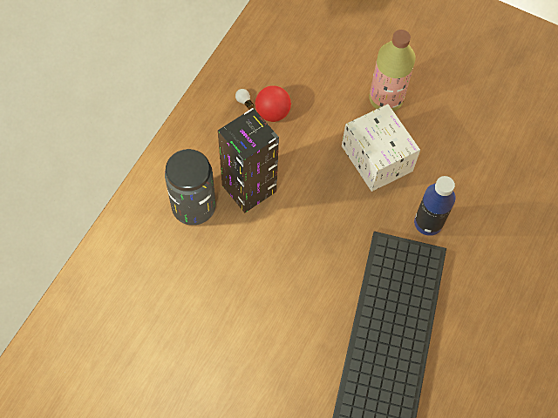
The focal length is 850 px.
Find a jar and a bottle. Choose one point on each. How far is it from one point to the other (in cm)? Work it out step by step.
Jar: at (190, 186), depth ≈ 137.6 cm
Bottle: at (435, 206), depth ≈ 141.2 cm
Gap in the image plane ≈ 40.4 cm
Depth gap = 141.2 - 137.6 = 3.6 cm
Total distance = sqrt(gap in the image plane^2 + depth gap^2) = sqrt(40.4^2 + 3.6^2) = 40.6 cm
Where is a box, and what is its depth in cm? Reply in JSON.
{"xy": [248, 159], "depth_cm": 135.3}
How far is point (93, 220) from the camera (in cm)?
217.4
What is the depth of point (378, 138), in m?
1.498
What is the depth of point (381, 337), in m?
1.410
